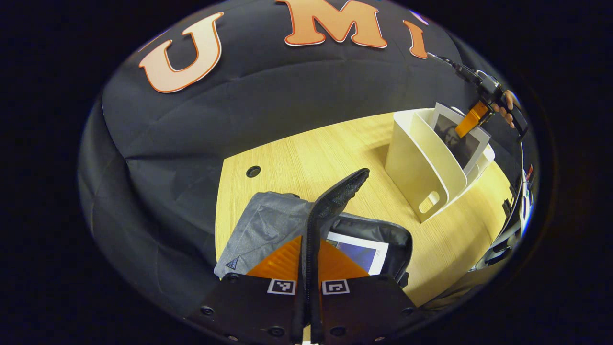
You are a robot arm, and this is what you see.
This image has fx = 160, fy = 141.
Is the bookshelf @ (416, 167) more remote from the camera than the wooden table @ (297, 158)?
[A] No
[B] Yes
A
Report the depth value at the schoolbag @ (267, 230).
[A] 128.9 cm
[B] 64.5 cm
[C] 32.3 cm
C
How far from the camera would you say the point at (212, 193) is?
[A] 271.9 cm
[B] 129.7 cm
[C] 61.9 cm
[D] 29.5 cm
C
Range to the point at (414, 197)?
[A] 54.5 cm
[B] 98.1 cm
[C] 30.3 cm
C
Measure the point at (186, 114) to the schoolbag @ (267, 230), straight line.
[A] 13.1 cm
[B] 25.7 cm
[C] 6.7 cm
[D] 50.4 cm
D
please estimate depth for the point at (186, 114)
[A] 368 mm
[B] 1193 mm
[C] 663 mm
A
